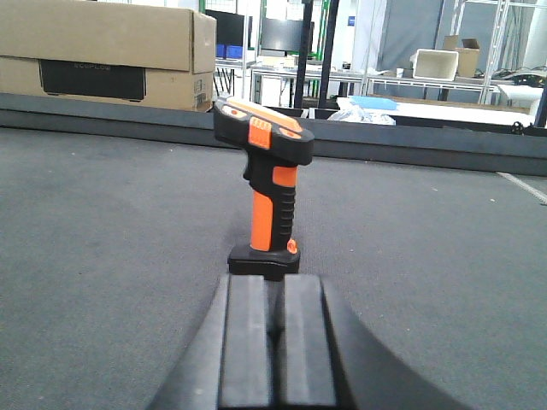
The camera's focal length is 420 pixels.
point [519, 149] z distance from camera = 93.0 centimetres.
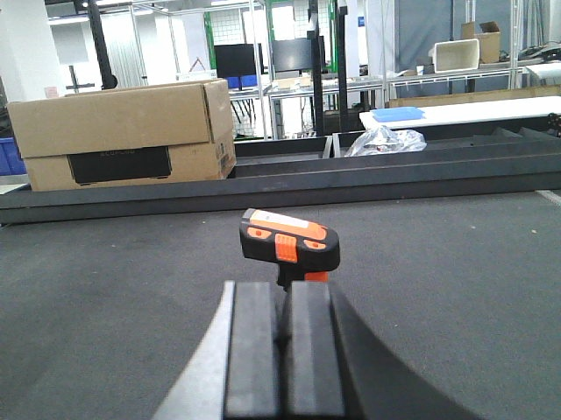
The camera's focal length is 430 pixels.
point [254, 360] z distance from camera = 8.5 centimetres.
